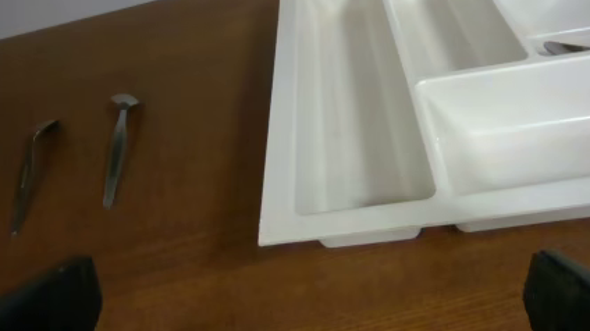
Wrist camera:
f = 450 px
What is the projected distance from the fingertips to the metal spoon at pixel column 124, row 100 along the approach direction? Roughly 303mm.
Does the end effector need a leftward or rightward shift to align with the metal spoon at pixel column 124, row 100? Left.
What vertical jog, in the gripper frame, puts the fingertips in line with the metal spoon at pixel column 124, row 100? 95mm down.
